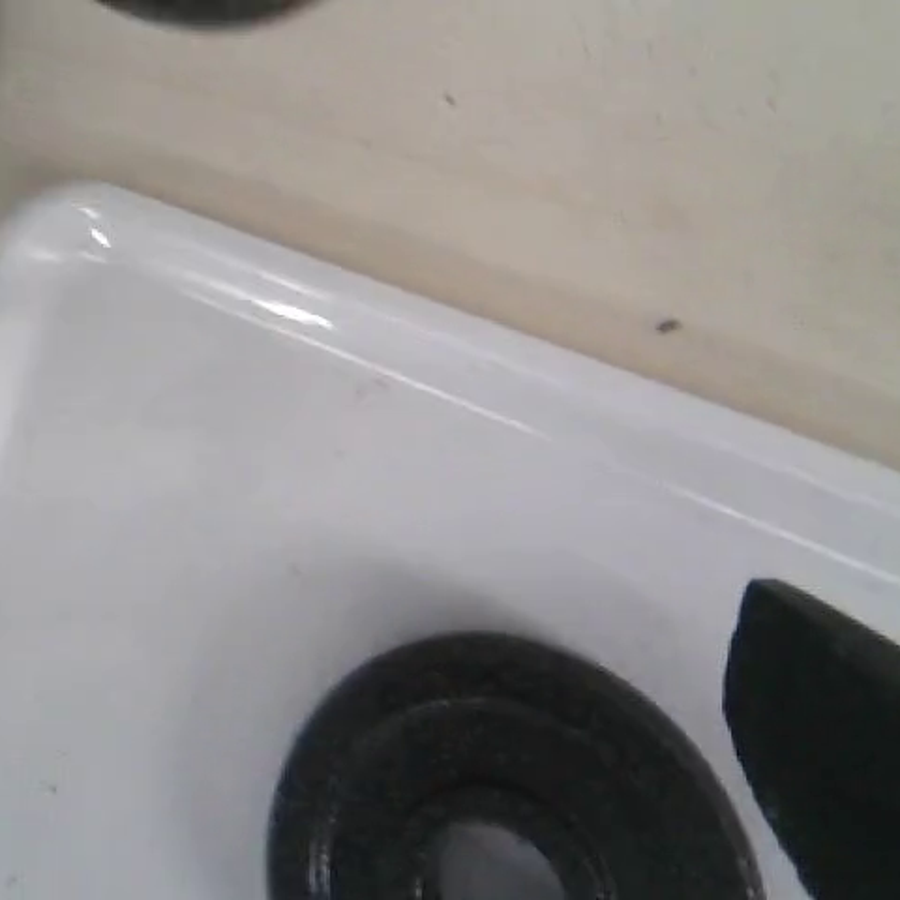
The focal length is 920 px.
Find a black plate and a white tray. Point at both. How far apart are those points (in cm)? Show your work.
Black plate: pixel (510, 797), depth ~ 17.1 cm
White tray: pixel (175, 488), depth ~ 21.6 cm
Gap across the image ~ 8.8 cm
Depth gap = 21.6 - 17.1 = 4.5 cm
Distance = sqrt(gap across the image**2 + depth gap**2) = sqrt(8.8**2 + 4.5**2) = 9.9 cm
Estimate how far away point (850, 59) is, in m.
0.177
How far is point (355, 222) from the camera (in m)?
0.208
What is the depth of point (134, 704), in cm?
21.4
